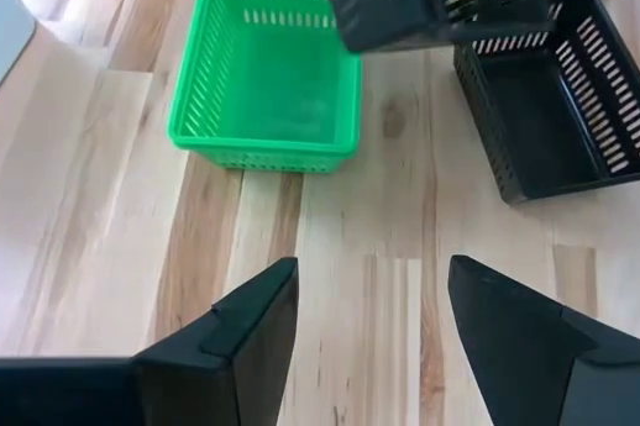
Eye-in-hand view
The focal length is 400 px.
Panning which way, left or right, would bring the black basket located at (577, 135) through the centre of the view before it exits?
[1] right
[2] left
[1]
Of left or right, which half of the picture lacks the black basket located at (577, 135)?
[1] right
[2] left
[2]
